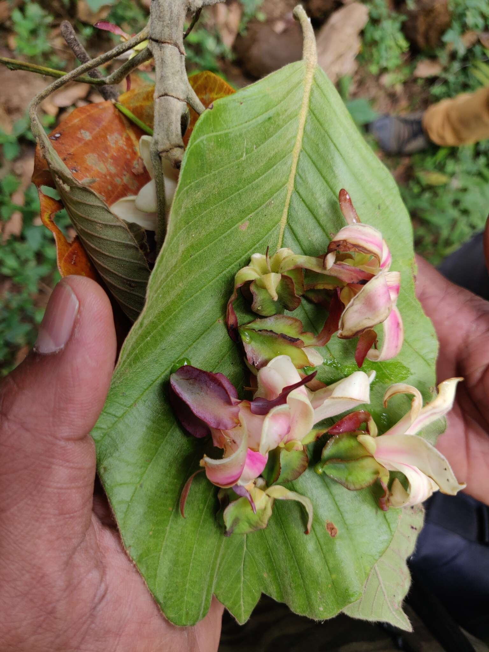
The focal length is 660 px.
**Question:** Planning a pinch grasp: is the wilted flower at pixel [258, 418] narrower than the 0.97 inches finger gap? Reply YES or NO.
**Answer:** NO.

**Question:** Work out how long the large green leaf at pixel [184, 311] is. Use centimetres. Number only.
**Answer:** 18.0

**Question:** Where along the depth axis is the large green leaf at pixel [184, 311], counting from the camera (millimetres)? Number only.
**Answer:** 196

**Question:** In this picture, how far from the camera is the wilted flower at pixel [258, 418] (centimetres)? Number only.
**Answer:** 19.3

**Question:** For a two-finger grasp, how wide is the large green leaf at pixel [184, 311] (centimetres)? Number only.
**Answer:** 9.8

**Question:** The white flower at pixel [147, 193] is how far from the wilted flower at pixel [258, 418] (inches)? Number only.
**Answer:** 3.2

